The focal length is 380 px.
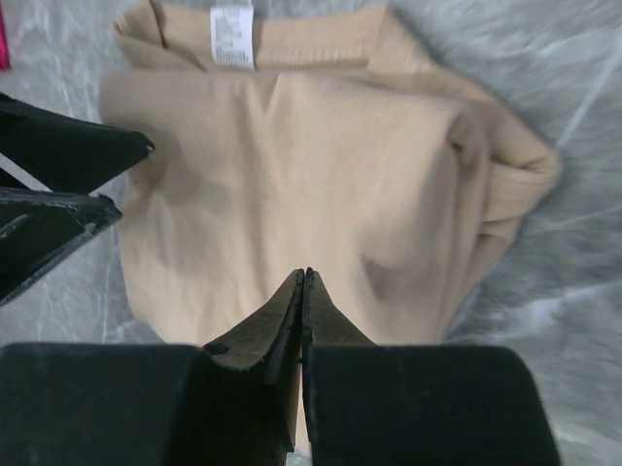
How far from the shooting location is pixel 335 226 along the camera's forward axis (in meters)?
0.172

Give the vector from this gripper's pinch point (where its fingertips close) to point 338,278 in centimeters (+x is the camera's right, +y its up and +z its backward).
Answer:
(1.5, -0.3, -2.5)

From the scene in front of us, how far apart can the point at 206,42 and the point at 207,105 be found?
59 mm

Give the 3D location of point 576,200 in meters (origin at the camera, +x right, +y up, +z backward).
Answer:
(0.103, 0.012, -0.151)

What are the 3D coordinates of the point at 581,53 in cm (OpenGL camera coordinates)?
(9.7, 6.5, -13.9)

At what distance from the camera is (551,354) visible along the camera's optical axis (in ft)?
0.559

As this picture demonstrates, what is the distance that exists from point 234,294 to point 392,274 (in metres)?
0.119

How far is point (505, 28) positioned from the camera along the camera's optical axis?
0.150 metres

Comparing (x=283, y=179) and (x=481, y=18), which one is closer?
(x=481, y=18)

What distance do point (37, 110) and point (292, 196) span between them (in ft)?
0.494

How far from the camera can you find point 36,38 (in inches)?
13.49

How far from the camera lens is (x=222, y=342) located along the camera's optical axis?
0.081m

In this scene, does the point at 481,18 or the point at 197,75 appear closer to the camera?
the point at 481,18

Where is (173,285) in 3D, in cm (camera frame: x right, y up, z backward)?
(-10.1, -3.8, -26.7)

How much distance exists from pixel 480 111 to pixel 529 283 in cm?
8.0

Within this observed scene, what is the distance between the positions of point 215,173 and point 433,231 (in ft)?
0.430

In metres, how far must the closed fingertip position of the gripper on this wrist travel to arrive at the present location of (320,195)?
0.045

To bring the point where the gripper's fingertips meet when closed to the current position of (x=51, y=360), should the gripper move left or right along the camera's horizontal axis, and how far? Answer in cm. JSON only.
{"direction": "left", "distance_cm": 1.8}

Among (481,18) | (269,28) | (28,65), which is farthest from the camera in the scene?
(28,65)

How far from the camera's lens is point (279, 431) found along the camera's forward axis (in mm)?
70

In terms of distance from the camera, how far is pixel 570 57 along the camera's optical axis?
14.1 cm

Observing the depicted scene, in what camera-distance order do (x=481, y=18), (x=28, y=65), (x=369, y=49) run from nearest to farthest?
(x=481, y=18), (x=369, y=49), (x=28, y=65)

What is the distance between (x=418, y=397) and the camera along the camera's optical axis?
3.1cm

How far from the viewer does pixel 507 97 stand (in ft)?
0.511

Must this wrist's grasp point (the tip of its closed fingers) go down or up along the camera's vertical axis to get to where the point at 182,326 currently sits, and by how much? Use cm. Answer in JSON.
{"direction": "down", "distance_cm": 4.7}

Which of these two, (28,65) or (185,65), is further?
(28,65)

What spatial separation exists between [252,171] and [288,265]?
55 mm
